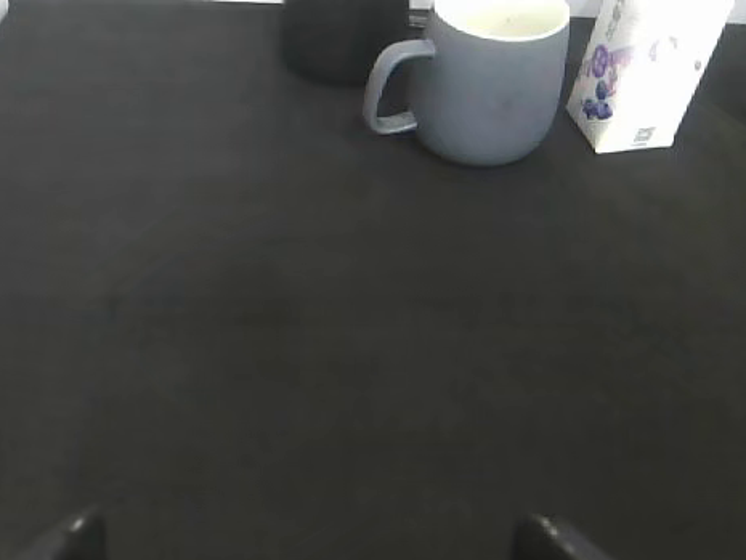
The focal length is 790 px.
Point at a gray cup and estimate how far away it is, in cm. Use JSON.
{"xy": [488, 71], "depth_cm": 44.7}
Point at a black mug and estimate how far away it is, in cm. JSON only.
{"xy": [331, 39], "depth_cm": 52.5}
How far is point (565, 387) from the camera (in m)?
0.367
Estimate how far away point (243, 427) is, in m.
0.349
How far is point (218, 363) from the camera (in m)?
0.374
